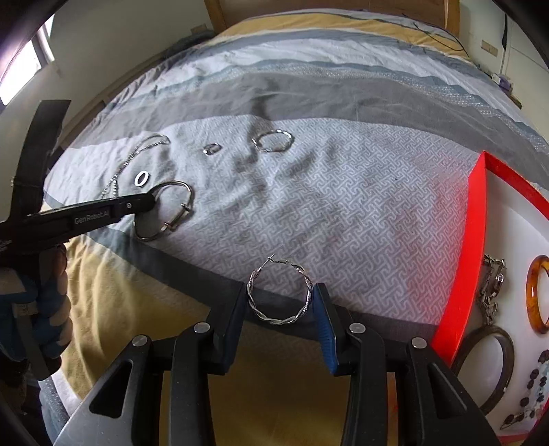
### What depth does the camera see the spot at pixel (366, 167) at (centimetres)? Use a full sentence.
The camera sees the spot at pixel (366, 167) at a depth of 16.1 cm.

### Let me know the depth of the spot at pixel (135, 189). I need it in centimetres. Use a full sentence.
The spot at pixel (135, 189) lies at roughly 20.6 cm from the camera.

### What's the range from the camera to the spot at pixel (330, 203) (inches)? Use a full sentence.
The spot at pixel (330, 203) appears at a camera distance of 6.0 in.

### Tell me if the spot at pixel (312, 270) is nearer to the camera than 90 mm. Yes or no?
No

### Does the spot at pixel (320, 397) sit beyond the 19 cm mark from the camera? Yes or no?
No

